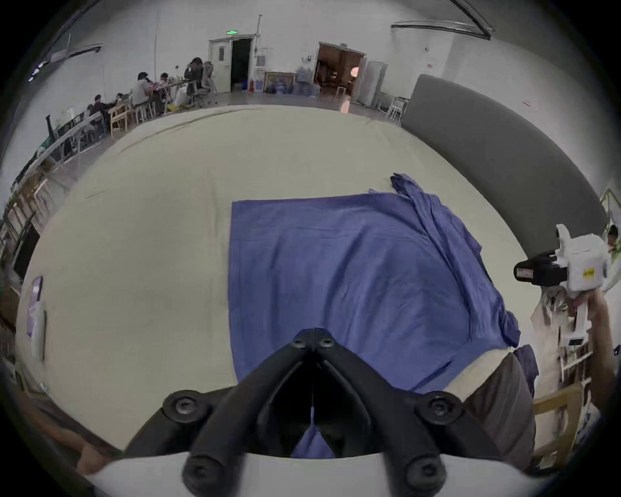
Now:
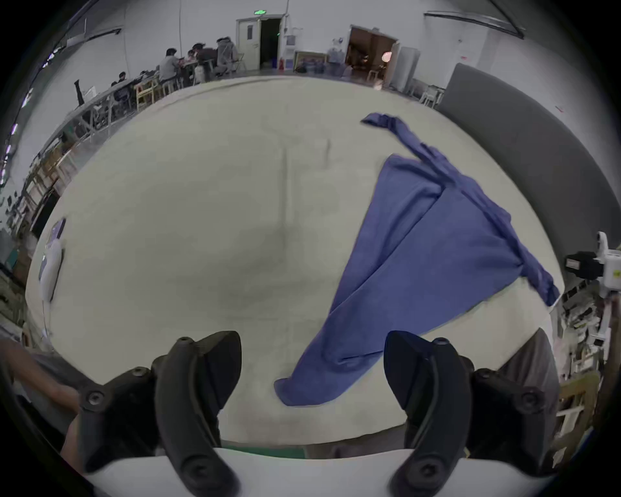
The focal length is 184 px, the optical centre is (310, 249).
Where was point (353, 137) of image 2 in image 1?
[290, 187]
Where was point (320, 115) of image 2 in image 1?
[261, 159]
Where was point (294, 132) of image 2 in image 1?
[227, 190]
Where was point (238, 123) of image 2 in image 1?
[178, 180]
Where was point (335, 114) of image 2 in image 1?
[278, 156]
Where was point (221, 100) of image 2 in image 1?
[171, 145]
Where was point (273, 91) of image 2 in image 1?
[223, 130]
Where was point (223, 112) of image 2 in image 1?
[168, 164]
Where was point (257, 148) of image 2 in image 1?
[188, 217]
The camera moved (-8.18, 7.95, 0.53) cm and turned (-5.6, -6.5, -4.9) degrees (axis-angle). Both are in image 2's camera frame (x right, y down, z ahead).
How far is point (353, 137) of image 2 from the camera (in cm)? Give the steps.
Same point in image 1: (290, 187)
Lens distortion: too large to triangulate
Estimated depth ≈ 34.6 cm
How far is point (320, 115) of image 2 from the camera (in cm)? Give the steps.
Same point in image 1: (261, 159)
Lens distortion: too large to triangulate
Estimated depth ≈ 40.5 cm
